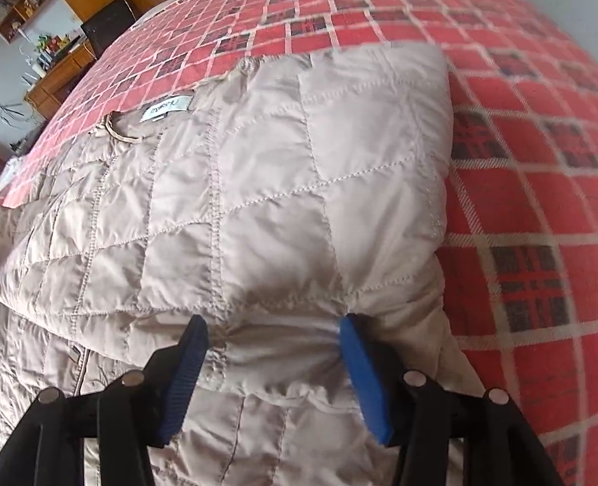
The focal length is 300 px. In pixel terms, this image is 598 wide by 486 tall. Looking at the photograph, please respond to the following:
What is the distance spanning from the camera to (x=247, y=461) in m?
0.102

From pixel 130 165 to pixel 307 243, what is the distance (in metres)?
0.152

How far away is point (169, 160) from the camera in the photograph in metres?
0.174

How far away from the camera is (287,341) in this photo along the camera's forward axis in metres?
0.115

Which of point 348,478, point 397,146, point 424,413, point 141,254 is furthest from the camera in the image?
point 141,254

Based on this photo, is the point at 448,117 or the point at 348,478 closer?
the point at 348,478

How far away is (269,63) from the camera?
0.209 m

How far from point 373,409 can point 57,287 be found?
21.2 centimetres

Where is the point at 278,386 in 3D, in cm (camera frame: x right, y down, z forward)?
(-0.8, 5.7, 11.1)

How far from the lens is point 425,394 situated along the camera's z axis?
69 mm

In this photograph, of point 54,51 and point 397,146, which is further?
point 54,51

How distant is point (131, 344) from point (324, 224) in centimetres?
11.2

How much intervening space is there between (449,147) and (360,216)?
2.35 inches

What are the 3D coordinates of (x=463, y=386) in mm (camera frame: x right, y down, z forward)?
(64, 54, 93)

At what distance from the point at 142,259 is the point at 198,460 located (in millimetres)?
112

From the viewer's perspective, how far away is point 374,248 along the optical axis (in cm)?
11.2

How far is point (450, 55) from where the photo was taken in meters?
0.200

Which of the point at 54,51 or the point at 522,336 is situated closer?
the point at 522,336

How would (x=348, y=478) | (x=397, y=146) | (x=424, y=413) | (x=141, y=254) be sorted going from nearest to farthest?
(x=424, y=413)
(x=348, y=478)
(x=397, y=146)
(x=141, y=254)

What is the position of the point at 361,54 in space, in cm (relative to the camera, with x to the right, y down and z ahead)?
(4.1, -11.7, 15.8)

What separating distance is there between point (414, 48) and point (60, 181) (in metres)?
0.371

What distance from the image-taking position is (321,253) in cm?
11.9

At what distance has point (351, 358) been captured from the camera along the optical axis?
9.8cm
